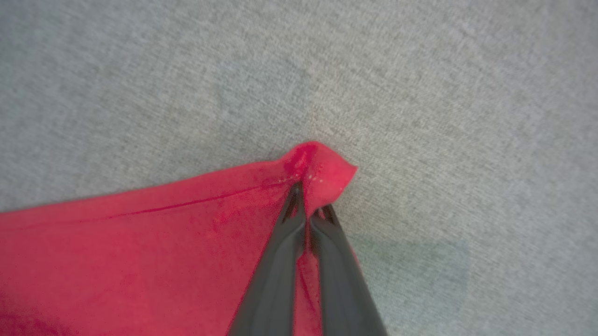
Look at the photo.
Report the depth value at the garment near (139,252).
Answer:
Close to 93 mm.
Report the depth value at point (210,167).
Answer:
Close to 90 mm.
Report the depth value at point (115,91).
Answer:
Close to 83 mm.
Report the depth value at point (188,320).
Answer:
Close to 101 mm.
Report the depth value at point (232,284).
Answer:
Close to 98 mm.
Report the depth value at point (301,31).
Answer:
Close to 82 mm.
